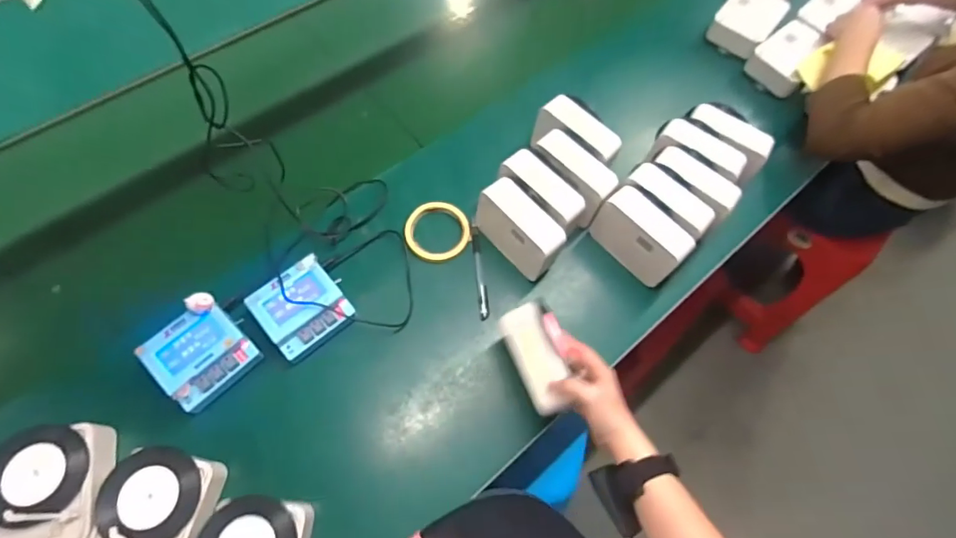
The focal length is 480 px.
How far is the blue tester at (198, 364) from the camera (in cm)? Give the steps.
Edge pixels: (159, 387), (234, 324)
Physical size across the line of sight ~ 12.0 cm
Apparent size = sqrt((234 - 159)**2 + (387 - 324)**2) = 98 px
Depth = focal length * physical size / apparent size = 480 * 12.0 / 98 = 58.8 cm
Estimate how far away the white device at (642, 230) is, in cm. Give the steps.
Edge pixels: (603, 203), (677, 267)
Physical size across the line of sight ~ 13.8 cm
Apparent size = sqrt((677 - 603)**2 + (267 - 203)**2) = 98 px
Depth = focal length * physical size / apparent size = 480 * 13.8 / 98 = 67.6 cm
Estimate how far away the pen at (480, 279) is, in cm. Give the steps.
Edge pixels: (474, 225), (486, 319)
Physical size across the line of sight ~ 13.5 cm
Apparent size = sqrt((486 - 474)**2 + (319 - 225)**2) = 95 px
Depth = focal length * physical size / apparent size = 480 * 13.5 / 95 = 68.2 cm
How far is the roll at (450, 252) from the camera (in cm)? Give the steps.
Edge pixels: (403, 232), (471, 232)
Physical size across the line of sight ~ 10.1 cm
Apparent size = 471 - 403 = 68 px
Depth = focal length * physical size / apparent size = 480 * 10.1 / 68 = 71.3 cm
